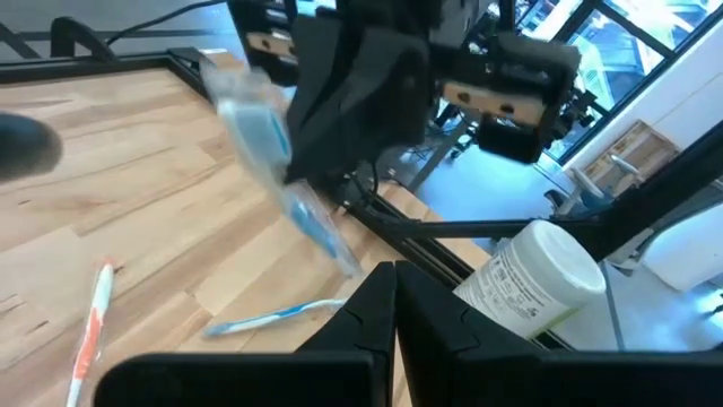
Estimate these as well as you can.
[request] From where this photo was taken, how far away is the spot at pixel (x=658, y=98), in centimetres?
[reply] 359.2 centimetres
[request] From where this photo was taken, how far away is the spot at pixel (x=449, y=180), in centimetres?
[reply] 277.3 centimetres
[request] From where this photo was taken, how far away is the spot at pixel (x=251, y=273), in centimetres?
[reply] 44.4 centimetres
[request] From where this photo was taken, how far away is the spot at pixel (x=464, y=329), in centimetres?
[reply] 6.5 centimetres
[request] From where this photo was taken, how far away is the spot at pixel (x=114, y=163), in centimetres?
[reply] 45.5 centimetres
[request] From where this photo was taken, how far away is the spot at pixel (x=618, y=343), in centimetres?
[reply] 241.8 centimetres
